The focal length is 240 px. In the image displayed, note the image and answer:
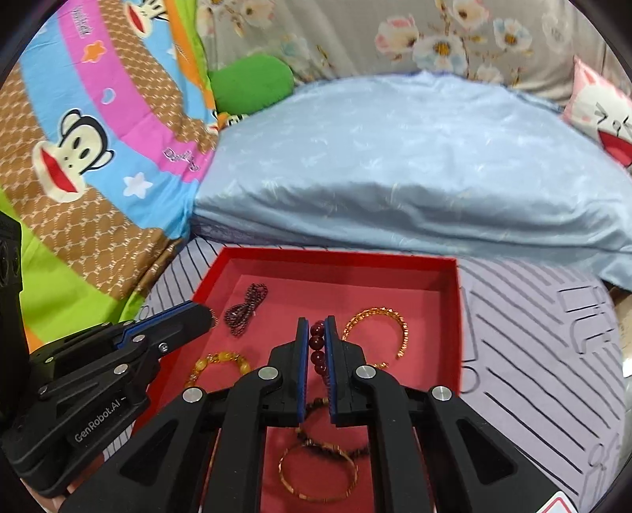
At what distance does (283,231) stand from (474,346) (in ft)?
1.045

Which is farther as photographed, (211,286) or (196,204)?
(196,204)

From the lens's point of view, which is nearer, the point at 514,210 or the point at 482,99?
the point at 514,210

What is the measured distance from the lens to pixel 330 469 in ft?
0.452

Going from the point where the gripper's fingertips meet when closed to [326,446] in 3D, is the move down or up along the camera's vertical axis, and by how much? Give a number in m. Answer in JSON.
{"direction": "down", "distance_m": 0.100}

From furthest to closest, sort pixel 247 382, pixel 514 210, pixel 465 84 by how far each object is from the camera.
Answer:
pixel 465 84
pixel 514 210
pixel 247 382

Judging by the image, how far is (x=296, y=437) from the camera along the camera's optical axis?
16.1 cm

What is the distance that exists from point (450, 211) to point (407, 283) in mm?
136

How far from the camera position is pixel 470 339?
176mm

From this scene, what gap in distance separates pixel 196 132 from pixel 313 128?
0.999 feet

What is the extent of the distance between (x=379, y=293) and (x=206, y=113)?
0.716 m

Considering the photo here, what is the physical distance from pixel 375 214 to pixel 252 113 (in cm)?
72.6

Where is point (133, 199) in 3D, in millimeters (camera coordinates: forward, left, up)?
(350, 343, 123)

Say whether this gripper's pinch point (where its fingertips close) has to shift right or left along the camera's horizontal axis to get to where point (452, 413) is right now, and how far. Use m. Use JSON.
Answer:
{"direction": "right", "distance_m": 0.038}

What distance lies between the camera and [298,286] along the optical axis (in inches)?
10.16

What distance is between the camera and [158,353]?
93mm

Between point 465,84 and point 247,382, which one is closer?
point 247,382

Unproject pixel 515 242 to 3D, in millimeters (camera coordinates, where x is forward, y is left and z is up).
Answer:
(265, -283, 34)

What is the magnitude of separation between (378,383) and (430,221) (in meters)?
0.282

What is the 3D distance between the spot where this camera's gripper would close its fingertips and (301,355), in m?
0.042

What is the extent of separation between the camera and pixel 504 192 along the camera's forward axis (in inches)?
9.51

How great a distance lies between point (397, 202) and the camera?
0.298 metres

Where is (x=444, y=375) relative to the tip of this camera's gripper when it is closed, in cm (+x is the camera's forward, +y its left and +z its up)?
(2.6, -9.6, -4.7)

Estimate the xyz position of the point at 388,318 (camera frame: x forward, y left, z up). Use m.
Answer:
(0.212, -0.065, -0.047)

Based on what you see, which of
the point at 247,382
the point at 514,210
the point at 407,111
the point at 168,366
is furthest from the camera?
the point at 407,111

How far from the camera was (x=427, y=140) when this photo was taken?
1.146 ft

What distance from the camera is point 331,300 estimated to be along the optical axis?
9.41 inches
